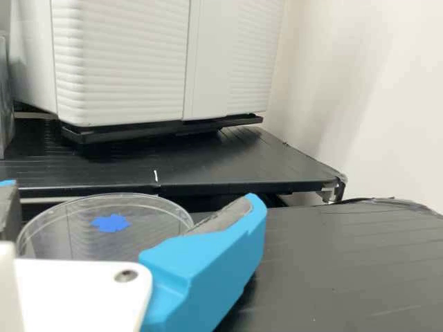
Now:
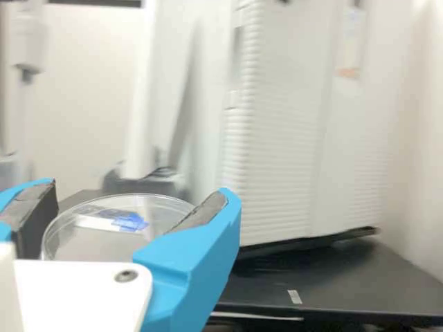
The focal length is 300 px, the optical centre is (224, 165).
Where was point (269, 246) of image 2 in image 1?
[134, 128]
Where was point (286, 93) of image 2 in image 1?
out of view
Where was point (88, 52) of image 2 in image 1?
out of view
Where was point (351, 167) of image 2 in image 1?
[232, 40]
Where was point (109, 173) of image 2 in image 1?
out of view
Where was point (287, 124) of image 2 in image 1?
out of view
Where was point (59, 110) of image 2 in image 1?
out of view
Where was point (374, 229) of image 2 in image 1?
[258, 117]
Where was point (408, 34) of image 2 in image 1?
out of view
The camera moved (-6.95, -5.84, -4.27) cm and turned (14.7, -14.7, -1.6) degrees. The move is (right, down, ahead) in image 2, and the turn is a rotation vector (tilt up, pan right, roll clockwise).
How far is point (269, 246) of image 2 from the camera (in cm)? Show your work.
Match in image 1: (134, 128)
Lens distortion: small
Without the rotation = (134, 128) rotated by (-14.7, 14.7, 1.6) degrees = (214, 204)
Parallax in x = 214 - 269 = -55 px
Pixels from centre = 214 - 224 = -10 px
Depth = (focal length * move right - pixels from centre * move ahead) / parallax = (300 * (-6.95) - (-10) * (-4.27)) / (-55) = (-2085 - 42.7) / (-55) = -2127.7 / (-55) = 38.7 cm
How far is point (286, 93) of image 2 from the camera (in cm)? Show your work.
Match in image 1: out of view, so can't triangulate
Estimated depth: about 36.0 cm
